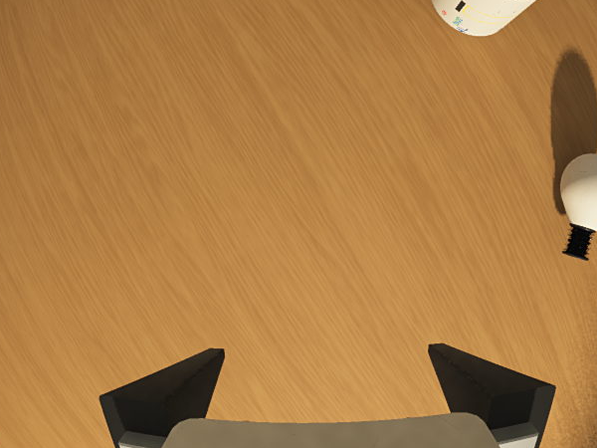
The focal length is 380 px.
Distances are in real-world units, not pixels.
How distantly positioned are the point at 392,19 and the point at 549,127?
164 millimetres

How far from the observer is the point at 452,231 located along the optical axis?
0.29 meters

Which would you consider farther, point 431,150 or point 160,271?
point 160,271

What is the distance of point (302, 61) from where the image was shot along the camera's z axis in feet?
0.92

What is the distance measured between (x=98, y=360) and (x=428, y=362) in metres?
0.32

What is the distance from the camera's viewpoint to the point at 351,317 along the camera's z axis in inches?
11.96

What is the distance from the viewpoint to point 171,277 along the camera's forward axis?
1.029ft

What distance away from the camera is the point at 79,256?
32.1 centimetres

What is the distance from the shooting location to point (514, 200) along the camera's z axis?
279 mm

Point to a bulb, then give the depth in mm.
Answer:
[589, 199], 226 mm

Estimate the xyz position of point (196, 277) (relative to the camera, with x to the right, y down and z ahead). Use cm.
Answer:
(-8.7, 4.5, 31.1)

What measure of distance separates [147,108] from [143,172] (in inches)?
2.18

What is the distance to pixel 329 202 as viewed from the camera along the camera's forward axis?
0.29 metres

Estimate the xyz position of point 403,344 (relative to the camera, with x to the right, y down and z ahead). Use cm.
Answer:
(8.9, 10.4, 30.3)

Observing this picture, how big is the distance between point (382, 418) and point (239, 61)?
33.8 centimetres

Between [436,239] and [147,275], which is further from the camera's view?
[147,275]

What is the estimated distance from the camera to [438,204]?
286 mm
